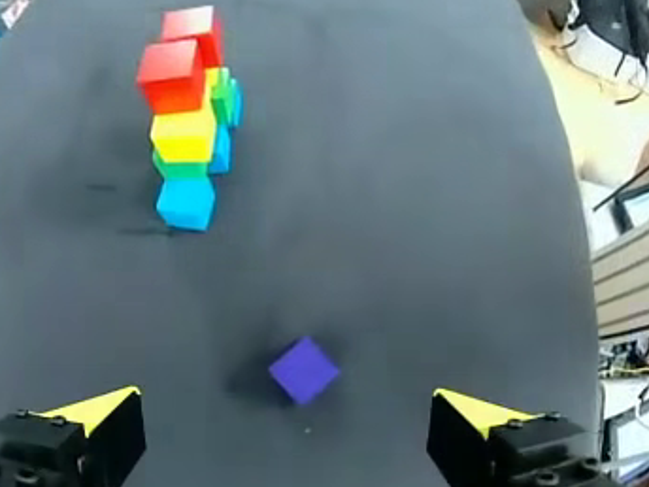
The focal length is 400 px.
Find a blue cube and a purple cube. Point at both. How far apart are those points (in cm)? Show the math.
Blue cube: pixel (187, 199), depth: about 26.0 cm
Purple cube: pixel (300, 372), depth: about 22.2 cm
Gap across the image: about 12.9 cm
Depth gap = 26.0 - 22.2 = 3.8 cm
Straight-line distance = sqrt(gap across the image^2 + depth gap^2) = sqrt(12.9^2 + 3.8^2) = 13.4 cm
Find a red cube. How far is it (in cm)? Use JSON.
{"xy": [183, 23], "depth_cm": 20.1}
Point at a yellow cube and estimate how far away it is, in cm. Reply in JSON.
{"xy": [183, 136], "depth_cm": 21.2}
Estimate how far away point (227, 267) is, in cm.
27.6
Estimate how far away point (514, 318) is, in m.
0.26
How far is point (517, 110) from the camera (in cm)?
31.7
